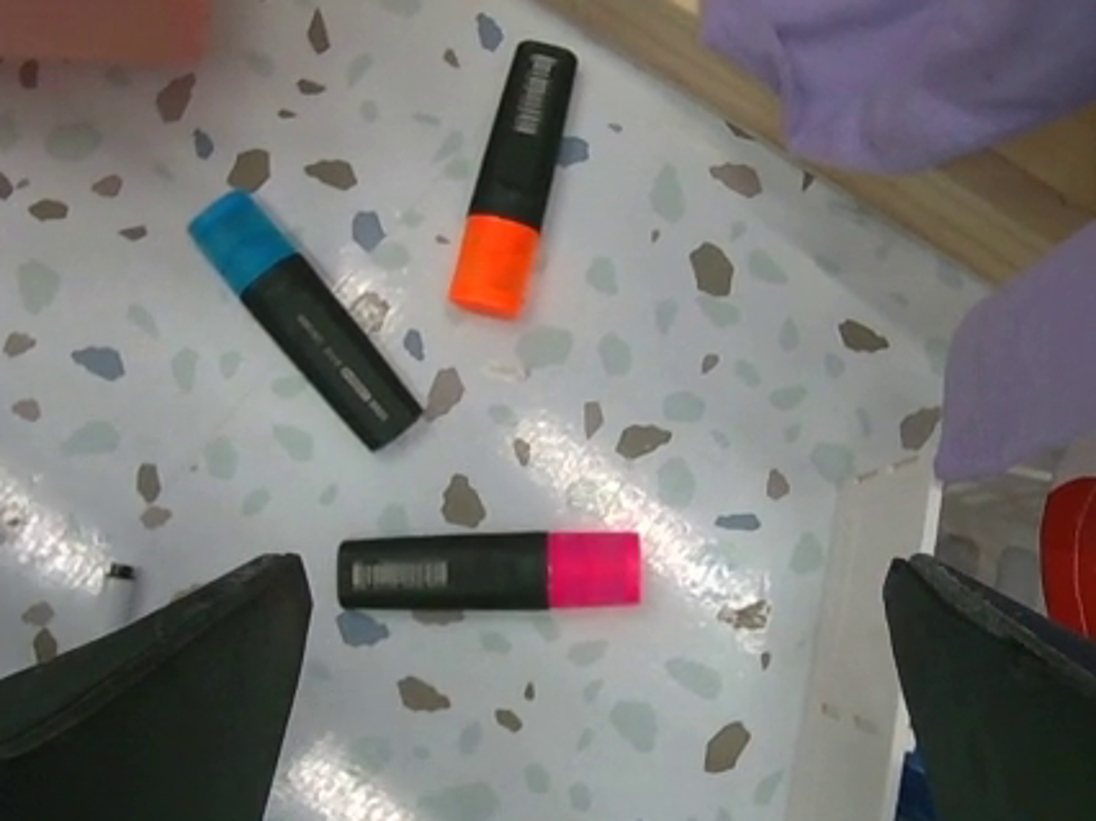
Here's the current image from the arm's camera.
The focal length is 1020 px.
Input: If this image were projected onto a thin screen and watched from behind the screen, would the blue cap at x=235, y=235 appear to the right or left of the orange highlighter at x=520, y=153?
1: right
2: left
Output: 1: right
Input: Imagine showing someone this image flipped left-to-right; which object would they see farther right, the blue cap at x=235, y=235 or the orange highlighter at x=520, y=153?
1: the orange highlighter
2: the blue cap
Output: 2: the blue cap
